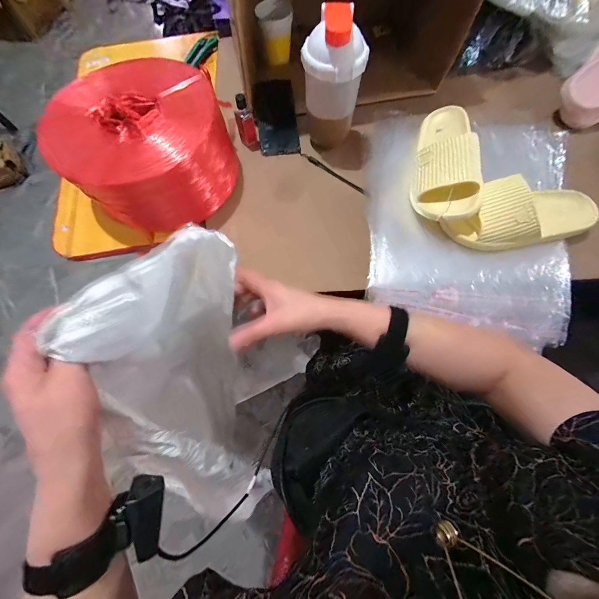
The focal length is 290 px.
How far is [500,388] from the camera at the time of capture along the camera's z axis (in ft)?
0.98

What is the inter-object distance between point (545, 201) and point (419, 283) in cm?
30.4

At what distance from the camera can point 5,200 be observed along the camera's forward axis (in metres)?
1.43

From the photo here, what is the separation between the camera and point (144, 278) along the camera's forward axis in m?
0.24

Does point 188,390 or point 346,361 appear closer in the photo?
point 188,390

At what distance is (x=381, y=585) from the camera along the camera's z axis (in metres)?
0.16

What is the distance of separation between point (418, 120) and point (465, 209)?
0.23 metres

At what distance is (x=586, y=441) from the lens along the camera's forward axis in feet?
0.76

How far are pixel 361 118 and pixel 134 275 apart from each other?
1.794 feet

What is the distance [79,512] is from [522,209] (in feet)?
2.08

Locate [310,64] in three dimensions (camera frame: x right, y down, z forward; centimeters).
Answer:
(1.6, -34.5, 42.1)

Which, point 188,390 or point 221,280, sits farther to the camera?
point 188,390

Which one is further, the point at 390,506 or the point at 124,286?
the point at 124,286

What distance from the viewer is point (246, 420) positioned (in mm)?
974

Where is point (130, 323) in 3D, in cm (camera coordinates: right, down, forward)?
(-15.0, 2.2, 25.5)

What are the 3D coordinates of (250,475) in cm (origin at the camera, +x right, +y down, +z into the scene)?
(-7.7, 27.6, 44.9)

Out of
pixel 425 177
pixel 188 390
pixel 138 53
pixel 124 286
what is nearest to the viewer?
pixel 124 286

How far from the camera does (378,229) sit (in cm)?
48.5

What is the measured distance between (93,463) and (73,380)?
0.07 metres

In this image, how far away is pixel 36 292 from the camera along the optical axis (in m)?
1.25

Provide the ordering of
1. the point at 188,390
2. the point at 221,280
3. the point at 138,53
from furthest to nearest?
the point at 138,53 → the point at 188,390 → the point at 221,280

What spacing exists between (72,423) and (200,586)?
166 mm

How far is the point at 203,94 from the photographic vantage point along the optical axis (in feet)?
1.36
